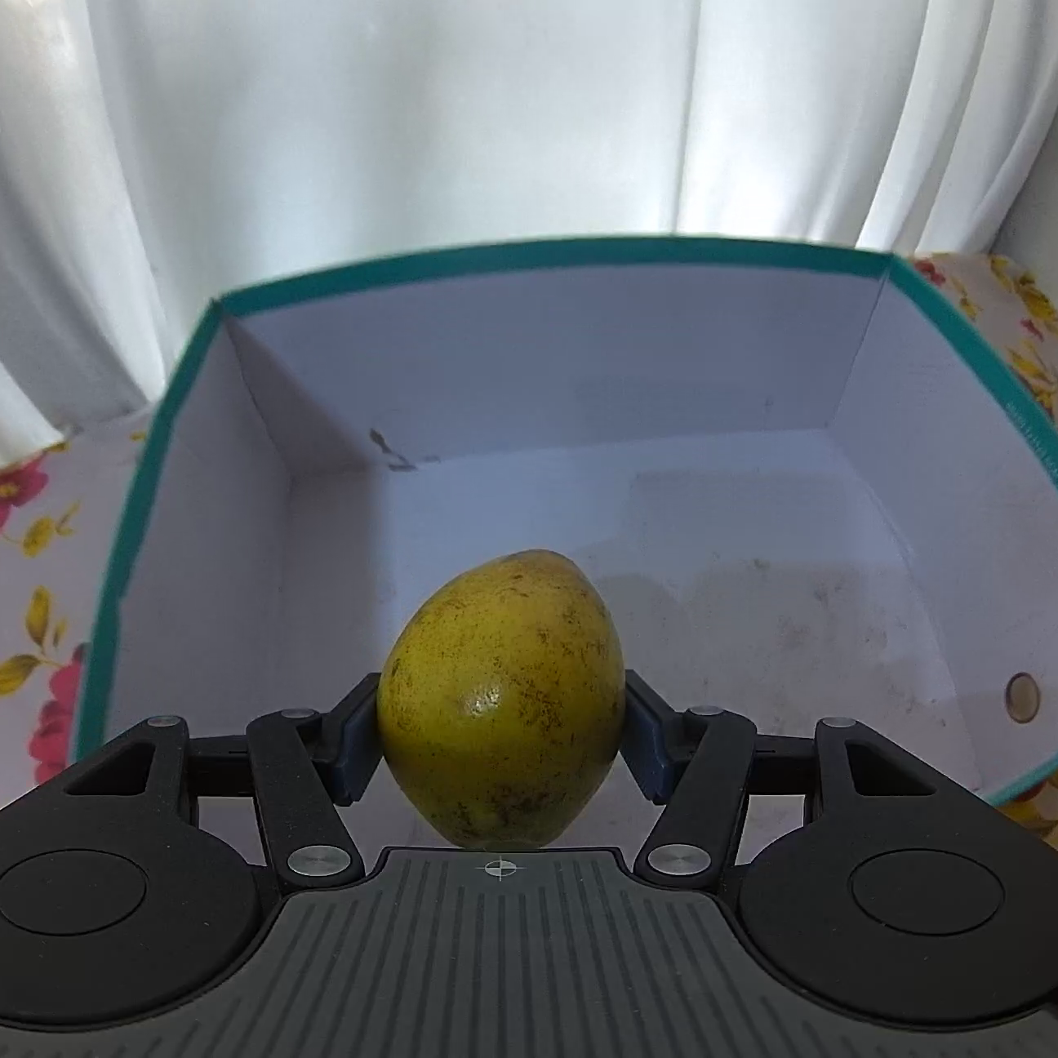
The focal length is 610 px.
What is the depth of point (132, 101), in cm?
18.0
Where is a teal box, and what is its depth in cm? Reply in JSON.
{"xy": [133, 522], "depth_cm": 14.0}
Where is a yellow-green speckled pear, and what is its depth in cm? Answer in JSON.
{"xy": [501, 699], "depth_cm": 10.6}
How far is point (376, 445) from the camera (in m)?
0.271
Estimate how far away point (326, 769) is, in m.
0.093
